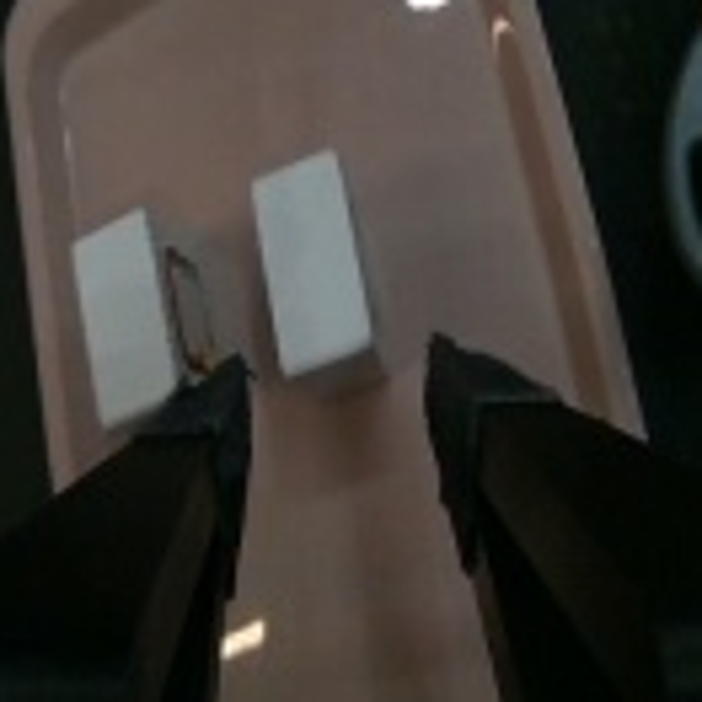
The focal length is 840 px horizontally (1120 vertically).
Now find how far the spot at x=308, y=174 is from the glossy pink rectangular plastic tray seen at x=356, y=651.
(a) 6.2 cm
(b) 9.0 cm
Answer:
(b) 9.0 cm
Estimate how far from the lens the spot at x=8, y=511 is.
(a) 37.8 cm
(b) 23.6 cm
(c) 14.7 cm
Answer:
(b) 23.6 cm
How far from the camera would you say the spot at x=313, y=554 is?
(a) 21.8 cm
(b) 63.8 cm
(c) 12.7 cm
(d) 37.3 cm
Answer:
(a) 21.8 cm
